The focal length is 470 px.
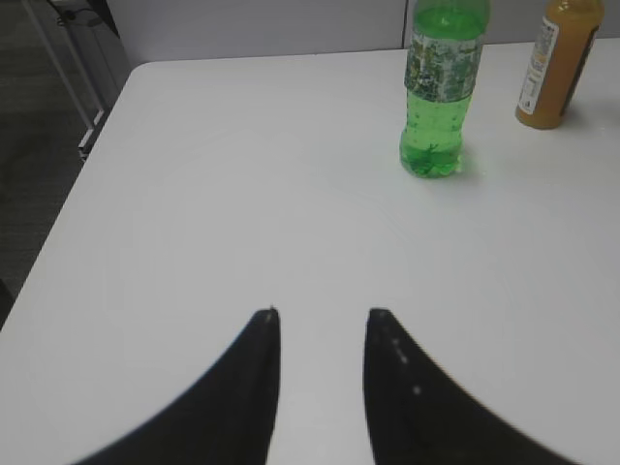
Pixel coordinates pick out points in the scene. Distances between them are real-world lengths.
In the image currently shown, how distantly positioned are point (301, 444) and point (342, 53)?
0.509 metres

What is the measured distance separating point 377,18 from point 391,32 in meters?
0.029

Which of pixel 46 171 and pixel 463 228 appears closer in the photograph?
pixel 463 228

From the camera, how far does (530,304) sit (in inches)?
14.83

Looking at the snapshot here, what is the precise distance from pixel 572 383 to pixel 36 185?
156.4 cm

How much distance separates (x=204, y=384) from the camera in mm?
82

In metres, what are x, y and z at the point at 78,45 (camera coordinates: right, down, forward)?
(-0.627, -0.467, 1.287)

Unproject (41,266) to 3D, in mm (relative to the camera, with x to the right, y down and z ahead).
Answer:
(-233, 41, 412)

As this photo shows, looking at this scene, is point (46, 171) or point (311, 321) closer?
point (311, 321)

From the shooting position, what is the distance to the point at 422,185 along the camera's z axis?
471 mm

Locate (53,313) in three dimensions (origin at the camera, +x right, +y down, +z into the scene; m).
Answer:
(-0.204, 0.074, 0.379)

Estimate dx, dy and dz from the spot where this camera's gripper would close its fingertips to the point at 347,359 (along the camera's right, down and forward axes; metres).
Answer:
(0.023, 0.070, 0.228)

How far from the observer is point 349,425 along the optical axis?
317mm

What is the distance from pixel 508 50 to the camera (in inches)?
25.37

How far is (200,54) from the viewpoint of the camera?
0.649 meters

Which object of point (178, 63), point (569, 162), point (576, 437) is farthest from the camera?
point (178, 63)

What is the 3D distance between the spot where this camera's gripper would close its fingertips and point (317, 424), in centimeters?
22.3

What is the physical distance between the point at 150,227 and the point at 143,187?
0.057 m

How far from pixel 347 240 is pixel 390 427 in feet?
1.111

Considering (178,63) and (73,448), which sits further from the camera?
(178,63)

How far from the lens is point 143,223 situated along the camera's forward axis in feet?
1.454

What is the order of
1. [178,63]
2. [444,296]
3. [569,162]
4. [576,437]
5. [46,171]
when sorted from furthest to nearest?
[46,171] > [178,63] > [569,162] > [444,296] > [576,437]

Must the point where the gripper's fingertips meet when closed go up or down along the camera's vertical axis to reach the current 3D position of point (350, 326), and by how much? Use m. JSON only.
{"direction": "down", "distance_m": 0.051}

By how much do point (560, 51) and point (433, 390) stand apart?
1.532 ft

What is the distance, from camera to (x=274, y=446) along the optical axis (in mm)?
309

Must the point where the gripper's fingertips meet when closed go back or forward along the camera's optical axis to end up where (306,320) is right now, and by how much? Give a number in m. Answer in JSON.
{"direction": "forward", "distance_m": 0.251}

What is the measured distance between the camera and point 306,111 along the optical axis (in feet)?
1.841
